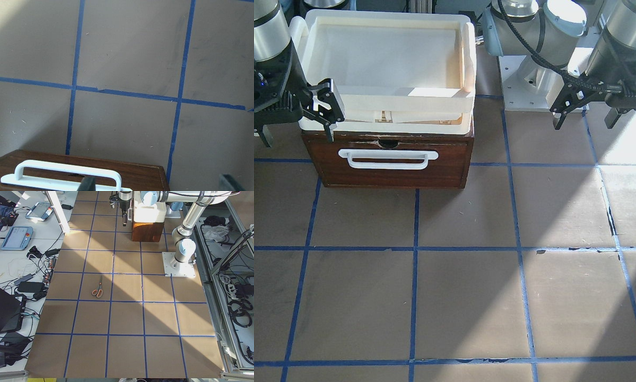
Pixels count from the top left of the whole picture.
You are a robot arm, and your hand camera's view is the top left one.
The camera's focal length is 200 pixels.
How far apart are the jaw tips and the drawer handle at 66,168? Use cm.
19.8cm
